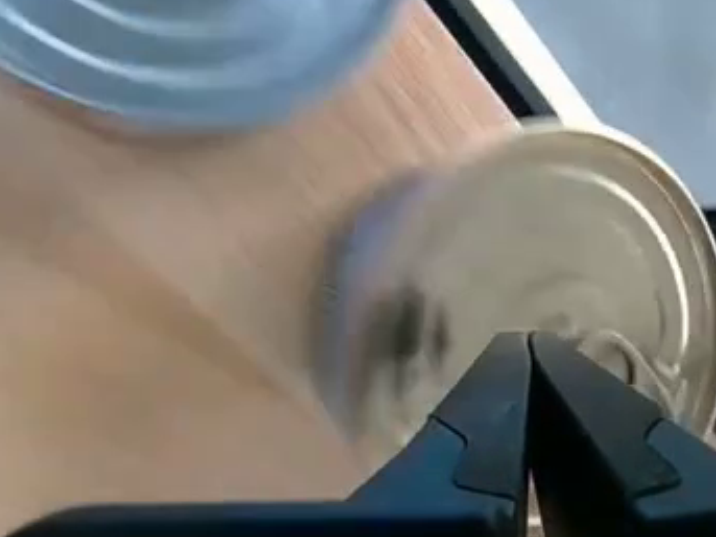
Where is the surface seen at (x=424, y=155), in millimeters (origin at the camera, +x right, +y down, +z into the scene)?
(17, -28, 166)

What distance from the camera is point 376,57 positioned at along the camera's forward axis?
15.9 centimetres

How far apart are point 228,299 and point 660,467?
0.369 feet

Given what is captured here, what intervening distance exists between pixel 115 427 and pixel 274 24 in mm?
91

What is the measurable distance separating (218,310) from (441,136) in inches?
2.62

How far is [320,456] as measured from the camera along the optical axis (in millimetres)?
166

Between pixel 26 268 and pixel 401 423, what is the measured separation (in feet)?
0.280

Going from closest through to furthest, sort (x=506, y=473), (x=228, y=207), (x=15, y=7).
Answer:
(x=506, y=473) < (x=15, y=7) < (x=228, y=207)

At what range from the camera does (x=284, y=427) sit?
0.535ft

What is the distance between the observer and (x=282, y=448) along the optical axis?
0.163 m

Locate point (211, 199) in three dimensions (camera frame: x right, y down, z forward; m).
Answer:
(-0.031, -0.015, 0.155)

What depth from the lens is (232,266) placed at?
0.515 feet

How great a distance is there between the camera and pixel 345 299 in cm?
16.4

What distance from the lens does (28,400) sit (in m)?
0.147

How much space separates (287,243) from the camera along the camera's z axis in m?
0.160

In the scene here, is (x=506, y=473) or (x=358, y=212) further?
(x=358, y=212)

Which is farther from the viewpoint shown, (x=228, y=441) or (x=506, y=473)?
(x=228, y=441)
